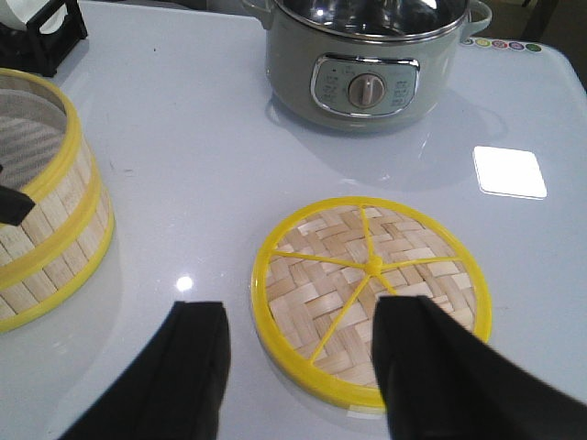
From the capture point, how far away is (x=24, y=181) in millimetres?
380

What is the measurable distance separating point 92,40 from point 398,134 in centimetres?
48.1

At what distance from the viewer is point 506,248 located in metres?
0.474

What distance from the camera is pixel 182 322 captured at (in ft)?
0.329

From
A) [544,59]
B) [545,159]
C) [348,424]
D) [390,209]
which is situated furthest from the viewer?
[544,59]

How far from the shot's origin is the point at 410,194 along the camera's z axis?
20.39 inches

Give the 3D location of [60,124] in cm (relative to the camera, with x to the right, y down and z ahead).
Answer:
(-21.3, -7.9, 42.1)

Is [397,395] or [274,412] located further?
[274,412]

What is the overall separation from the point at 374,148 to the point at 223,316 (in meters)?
0.487

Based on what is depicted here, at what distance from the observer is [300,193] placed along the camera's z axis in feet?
1.676

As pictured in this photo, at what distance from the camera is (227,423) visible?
0.350 m

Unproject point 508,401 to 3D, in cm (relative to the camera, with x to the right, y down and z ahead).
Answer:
(3.3, 2.9, 7.0)

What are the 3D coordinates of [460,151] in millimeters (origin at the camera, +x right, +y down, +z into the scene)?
(214, -72, 570)

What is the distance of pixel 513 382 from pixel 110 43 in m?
0.743

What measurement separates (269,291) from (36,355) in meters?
0.199

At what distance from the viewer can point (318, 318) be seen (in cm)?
38.1

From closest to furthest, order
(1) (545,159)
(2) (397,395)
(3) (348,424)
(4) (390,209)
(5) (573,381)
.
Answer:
(2) (397,395) → (3) (348,424) → (5) (573,381) → (4) (390,209) → (1) (545,159)

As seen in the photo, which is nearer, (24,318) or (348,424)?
(348,424)

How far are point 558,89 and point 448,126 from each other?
20.6 centimetres

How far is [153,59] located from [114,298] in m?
0.398

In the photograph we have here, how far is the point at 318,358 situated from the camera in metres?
0.363

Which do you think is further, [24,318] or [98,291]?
[98,291]

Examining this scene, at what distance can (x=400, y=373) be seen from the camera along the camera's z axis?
0.287 ft
